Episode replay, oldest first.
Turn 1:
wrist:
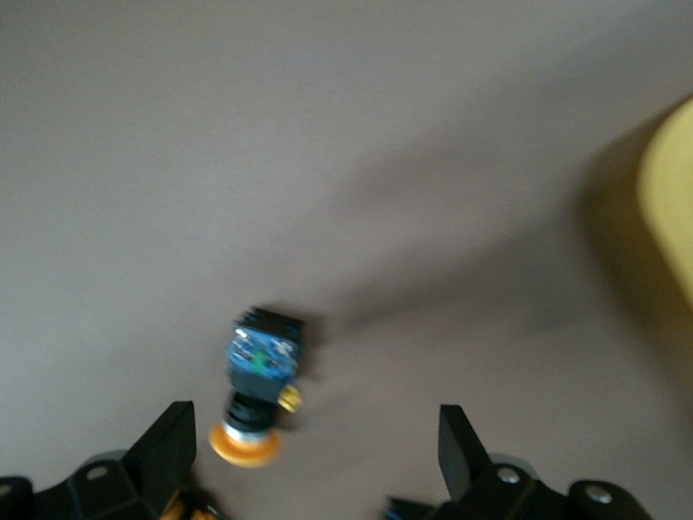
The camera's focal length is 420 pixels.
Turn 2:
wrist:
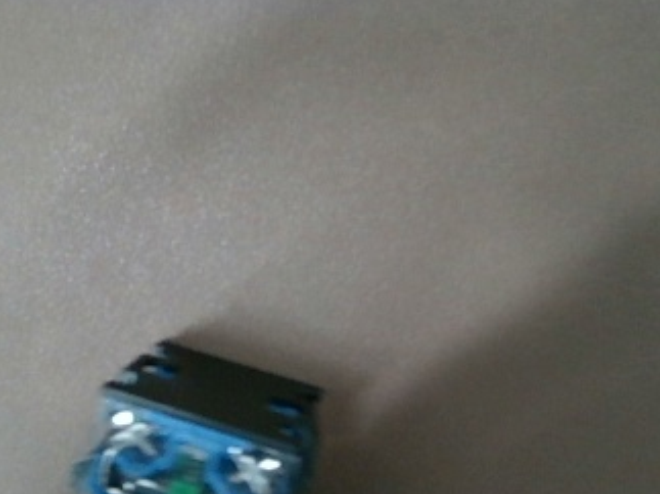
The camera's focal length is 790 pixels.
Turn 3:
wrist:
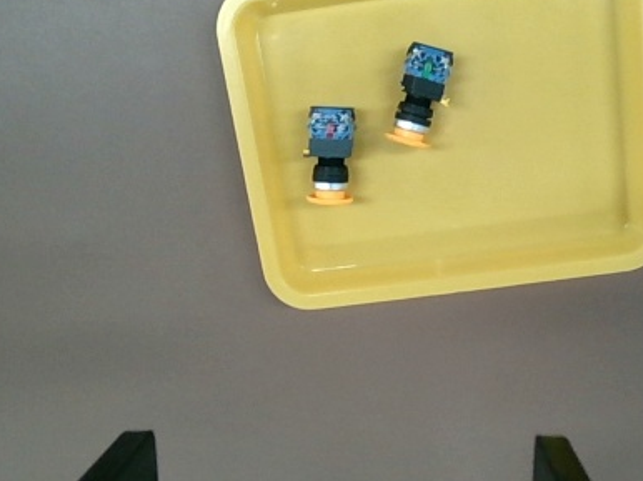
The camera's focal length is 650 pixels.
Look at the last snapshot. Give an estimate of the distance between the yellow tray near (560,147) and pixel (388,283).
18.2 cm
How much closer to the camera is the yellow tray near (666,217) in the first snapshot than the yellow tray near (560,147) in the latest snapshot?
34.0 cm
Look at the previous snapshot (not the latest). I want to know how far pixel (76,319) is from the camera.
14.9 cm
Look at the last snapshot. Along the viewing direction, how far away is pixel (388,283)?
53.7 cm
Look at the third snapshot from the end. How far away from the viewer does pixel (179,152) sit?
22.7 cm
